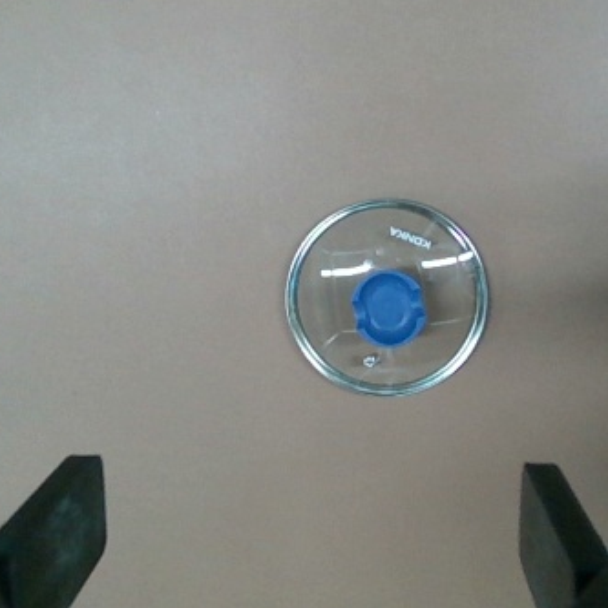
<question>Give me the side offset to the blue knob, measured from the fingertips. (in cm)</question>
<answer>Right: 3.2 centimeters.</answer>
<question>How far is the blue knob beyond where the jaws currently end, along the gripper axis in cm?</question>
<answer>39.6 centimeters.</answer>
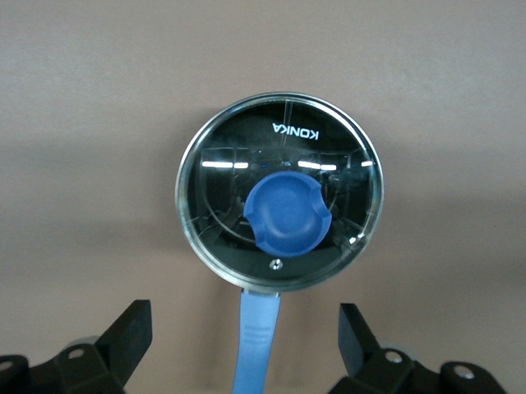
<question>Give me the side offset to the blue knob, measured from the fingertips. (in cm)</question>
<answer>Right: 2.7 centimeters.</answer>
<question>How far is the blue knob beyond where the jaws currently end, along the gripper axis in cm?</question>
<answer>6.3 centimeters.</answer>
